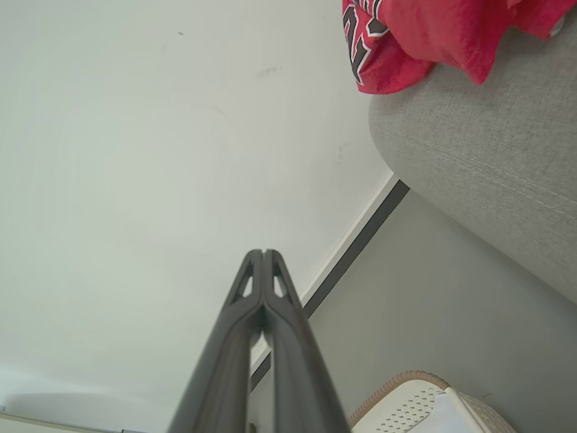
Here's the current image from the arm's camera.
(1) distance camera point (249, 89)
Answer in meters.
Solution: Depth: 0.577m.
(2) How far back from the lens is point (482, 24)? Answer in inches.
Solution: Point (482, 24) sits about 7.1in away.
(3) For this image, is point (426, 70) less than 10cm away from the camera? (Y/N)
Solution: N
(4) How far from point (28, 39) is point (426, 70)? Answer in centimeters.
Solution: About 61.9cm, straight-line.
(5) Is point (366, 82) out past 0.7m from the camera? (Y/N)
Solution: N
